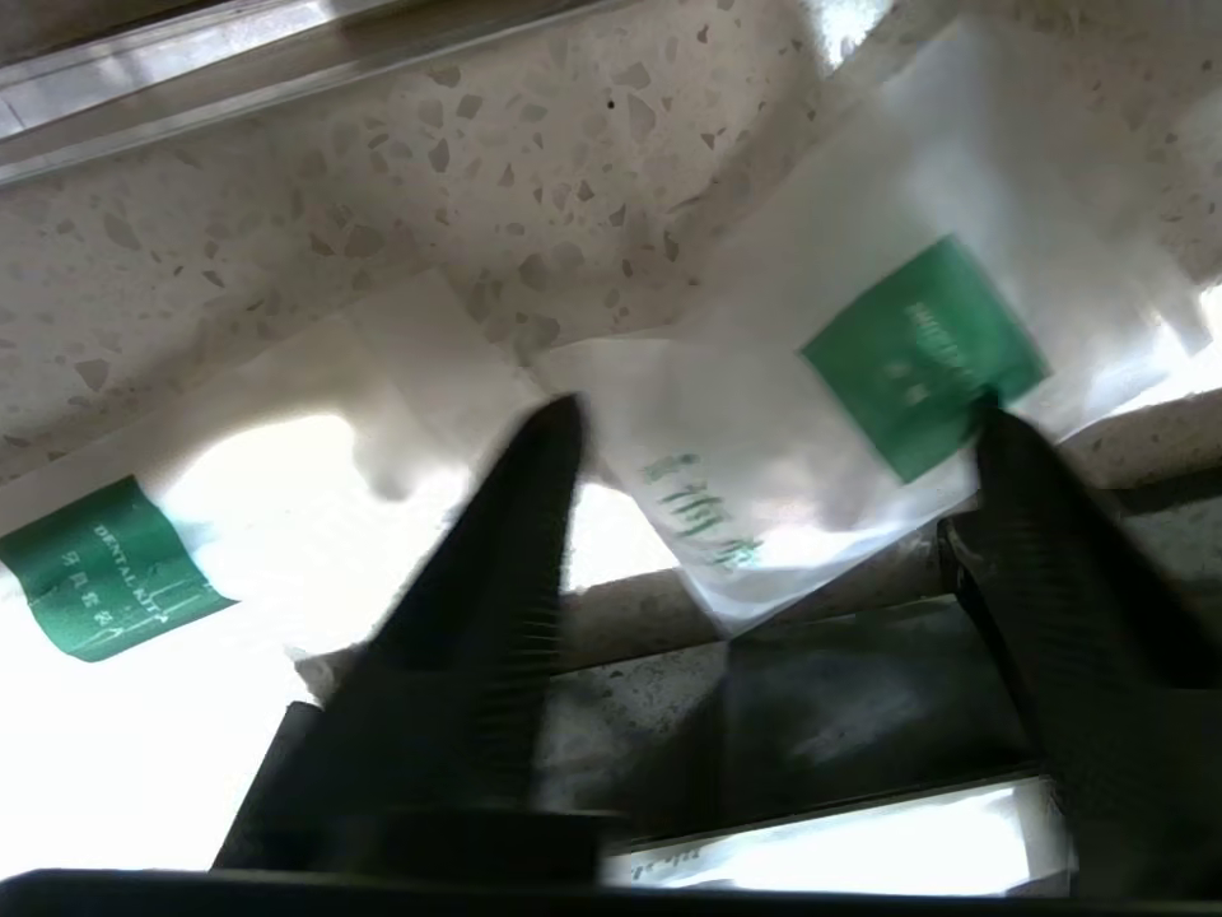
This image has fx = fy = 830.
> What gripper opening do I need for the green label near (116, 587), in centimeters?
2.7 cm
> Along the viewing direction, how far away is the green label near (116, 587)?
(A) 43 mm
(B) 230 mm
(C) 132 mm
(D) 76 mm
(C)
